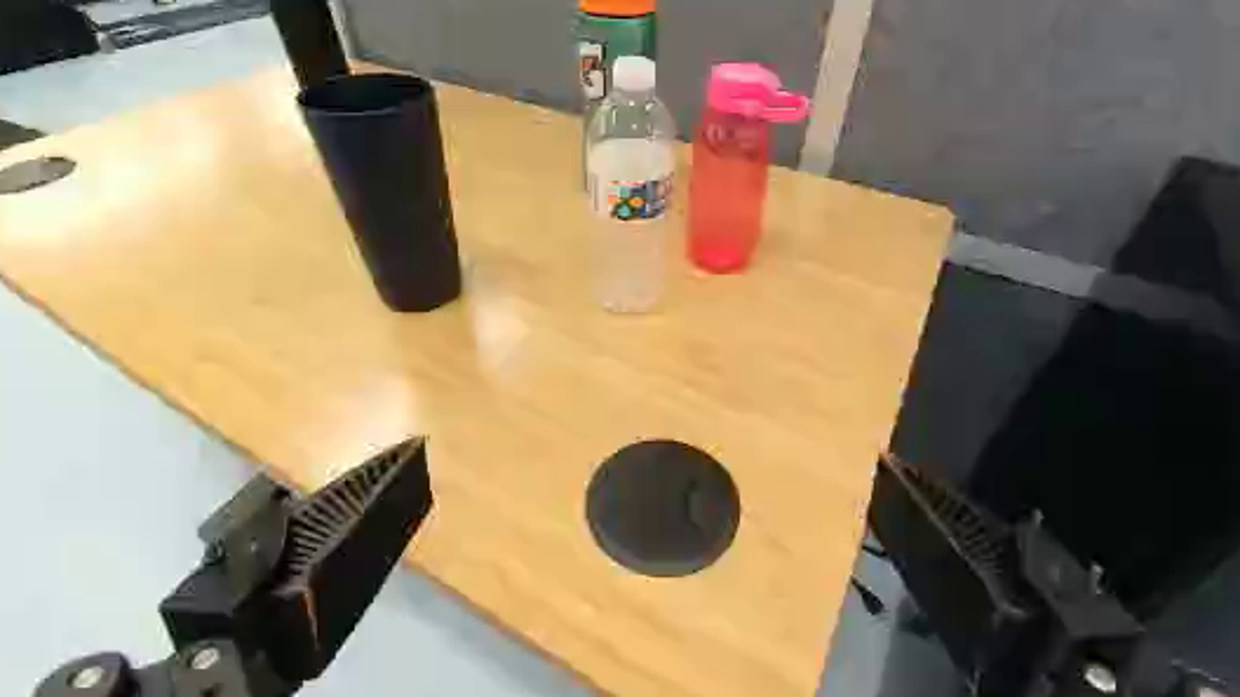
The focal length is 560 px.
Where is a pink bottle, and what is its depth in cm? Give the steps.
Location: (745, 99)
Edge pixels: (693, 262), (767, 69)
Span in pixels = sqrt((767 - 693)**2 + (262 - 69)**2) = 207 px
Physical span ~ 17.4 cm
Depth = focal length * physical span / span in pixels = 560 * 17.4 / 207 = 47.1 cm
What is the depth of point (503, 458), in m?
0.370
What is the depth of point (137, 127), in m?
0.740
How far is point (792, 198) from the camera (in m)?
0.651
